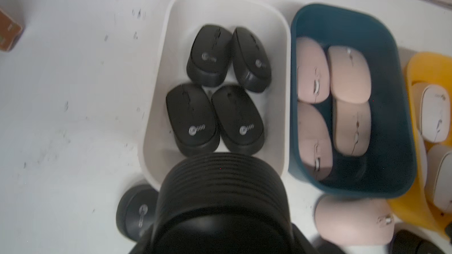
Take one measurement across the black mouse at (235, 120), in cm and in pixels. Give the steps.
Actual size ≈ 5.6 cm
Opposite edges: (219, 125), (259, 114)
Size in pixels = sqrt((259 - 219)^2 + (125 - 114)^2) = 41 px
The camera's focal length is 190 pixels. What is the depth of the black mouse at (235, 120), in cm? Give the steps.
Depth = focal length * actual size / size in pixels = 190 * 5.6 / 41 = 26.0 cm
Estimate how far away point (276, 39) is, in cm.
27.2
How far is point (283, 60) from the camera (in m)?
0.251
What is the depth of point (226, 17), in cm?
28.2
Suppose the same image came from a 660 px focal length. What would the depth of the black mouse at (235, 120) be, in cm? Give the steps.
Depth = focal length * actual size / size in pixels = 660 * 5.6 / 41 = 90.1 cm
